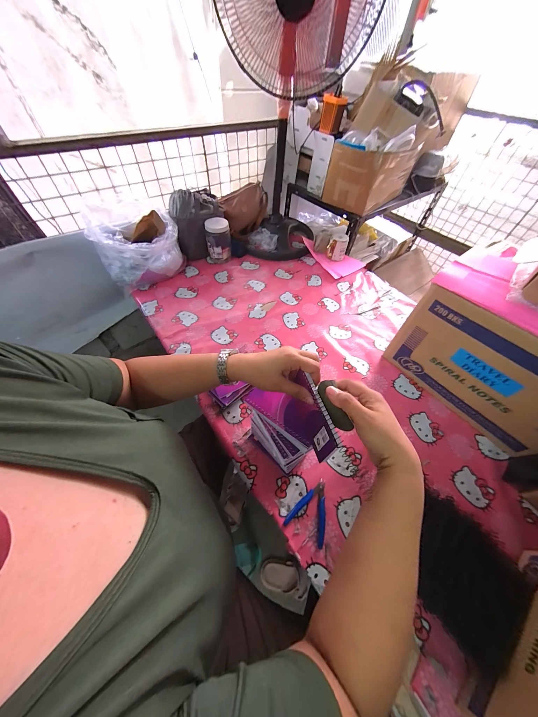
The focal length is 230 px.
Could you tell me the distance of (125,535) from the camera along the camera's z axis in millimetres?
202

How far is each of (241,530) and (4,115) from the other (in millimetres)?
2120

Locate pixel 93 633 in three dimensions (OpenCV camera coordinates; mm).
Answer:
(-104, 162, 138)

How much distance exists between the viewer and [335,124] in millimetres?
986

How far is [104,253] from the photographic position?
839mm

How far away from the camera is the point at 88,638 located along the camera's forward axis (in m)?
0.136

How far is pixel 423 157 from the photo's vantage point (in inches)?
46.02

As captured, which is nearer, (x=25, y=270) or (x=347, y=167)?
(x=25, y=270)

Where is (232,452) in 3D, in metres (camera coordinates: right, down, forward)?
(-0.089, 0.228, 0.565)

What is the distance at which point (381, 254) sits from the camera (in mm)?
1318

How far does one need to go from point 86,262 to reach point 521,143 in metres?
1.983

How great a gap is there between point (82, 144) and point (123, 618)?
1.086 m

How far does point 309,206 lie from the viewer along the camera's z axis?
1.486 metres

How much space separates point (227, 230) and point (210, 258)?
0.150m

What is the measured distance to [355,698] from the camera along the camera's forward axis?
7.65 inches

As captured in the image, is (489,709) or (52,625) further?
(489,709)

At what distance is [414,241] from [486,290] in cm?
138.7

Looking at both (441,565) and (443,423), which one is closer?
(441,565)

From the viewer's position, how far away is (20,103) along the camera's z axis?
1025 mm

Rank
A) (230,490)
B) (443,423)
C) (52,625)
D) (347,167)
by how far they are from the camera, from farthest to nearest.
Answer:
1. (230,490)
2. (347,167)
3. (443,423)
4. (52,625)

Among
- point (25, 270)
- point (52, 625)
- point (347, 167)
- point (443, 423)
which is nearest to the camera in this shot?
point (52, 625)

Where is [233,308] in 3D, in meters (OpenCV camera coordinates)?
(-0.131, -0.188, 0.873)

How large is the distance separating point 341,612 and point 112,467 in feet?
0.877
